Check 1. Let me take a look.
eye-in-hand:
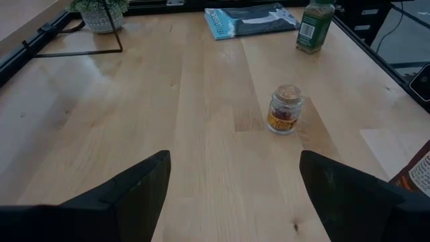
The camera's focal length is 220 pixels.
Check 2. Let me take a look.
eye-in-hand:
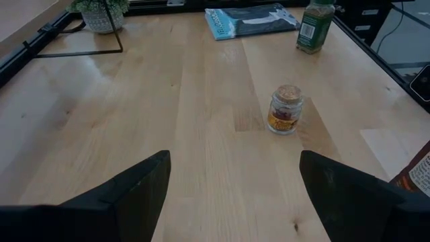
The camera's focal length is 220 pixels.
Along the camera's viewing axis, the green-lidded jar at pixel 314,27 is 41.2cm out.
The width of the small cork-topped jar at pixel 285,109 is 3.9cm.
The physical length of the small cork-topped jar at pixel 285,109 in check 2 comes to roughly 6.5cm.
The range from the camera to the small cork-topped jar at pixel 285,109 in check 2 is 27.0cm.
